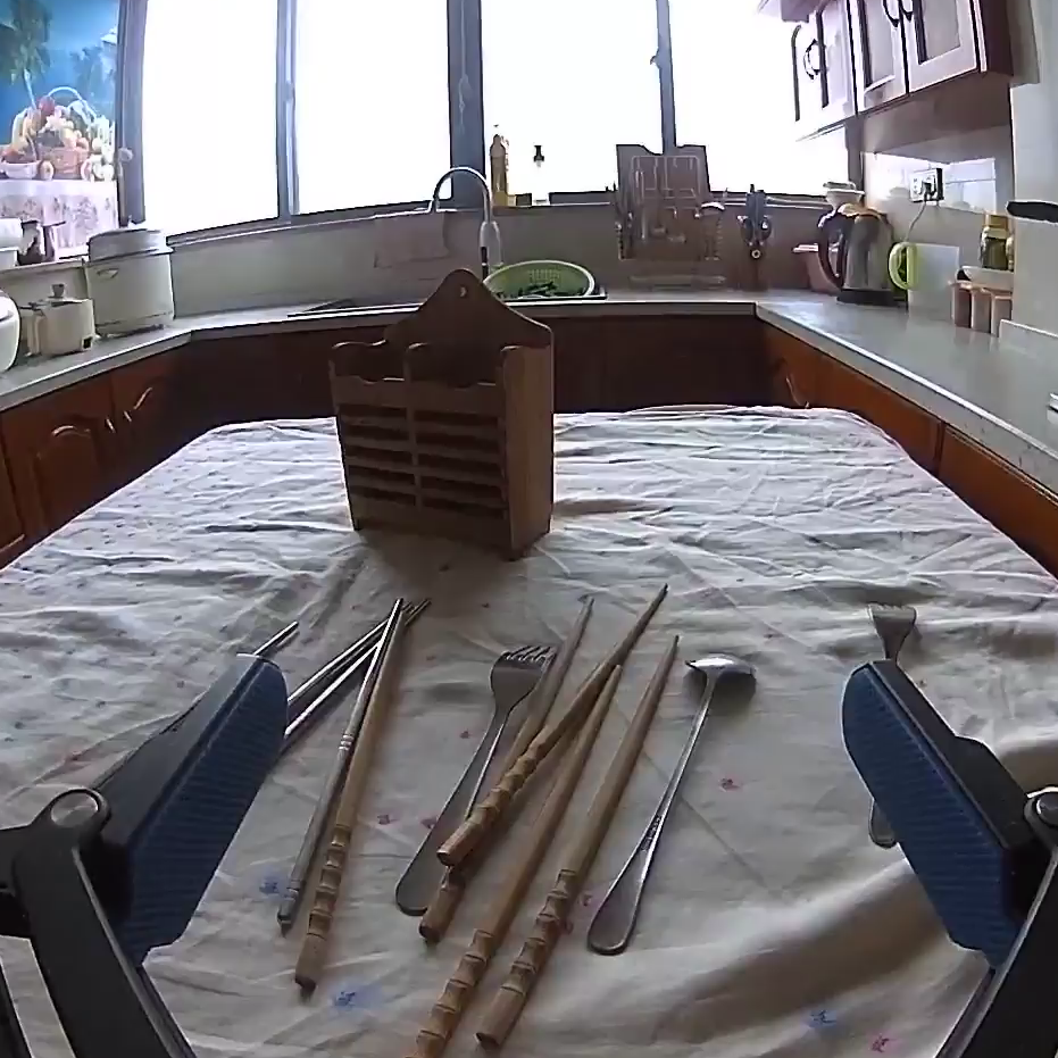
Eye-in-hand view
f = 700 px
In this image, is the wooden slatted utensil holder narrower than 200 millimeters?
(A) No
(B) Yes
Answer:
B
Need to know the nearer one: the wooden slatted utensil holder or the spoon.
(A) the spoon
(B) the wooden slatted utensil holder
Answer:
A
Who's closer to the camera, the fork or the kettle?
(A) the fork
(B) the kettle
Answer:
A
